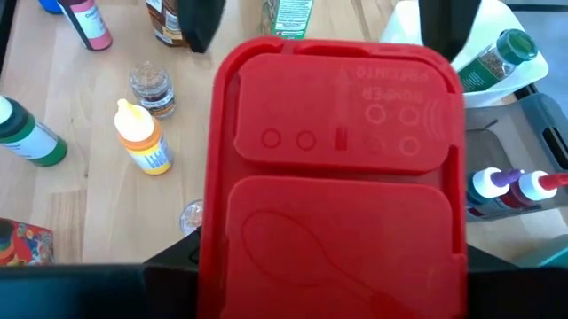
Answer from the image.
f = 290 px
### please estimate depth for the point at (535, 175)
Approximately 28.4 cm.

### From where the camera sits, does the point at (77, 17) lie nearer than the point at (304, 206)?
No.

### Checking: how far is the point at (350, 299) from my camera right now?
Approximately 4.8 cm.

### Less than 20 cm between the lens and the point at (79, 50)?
No.

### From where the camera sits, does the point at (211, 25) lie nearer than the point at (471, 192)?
Yes.

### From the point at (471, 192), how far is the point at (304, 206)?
Approximately 29.8 cm.

